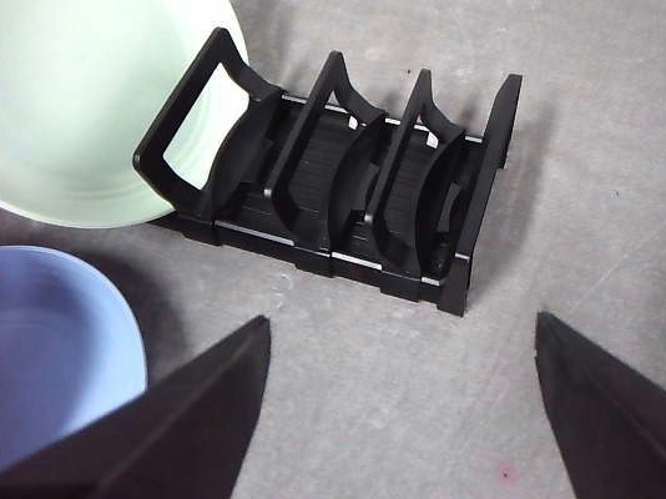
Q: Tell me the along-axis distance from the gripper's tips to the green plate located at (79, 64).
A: Approximately 23.6 cm
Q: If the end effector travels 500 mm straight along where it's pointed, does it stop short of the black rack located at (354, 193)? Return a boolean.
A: False
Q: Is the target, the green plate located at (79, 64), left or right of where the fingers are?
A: Left
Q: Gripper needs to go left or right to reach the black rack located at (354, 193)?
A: Left
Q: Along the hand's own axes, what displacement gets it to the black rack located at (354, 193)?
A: 2.9 cm to the left, 5.4 cm down and 22.9 cm forward
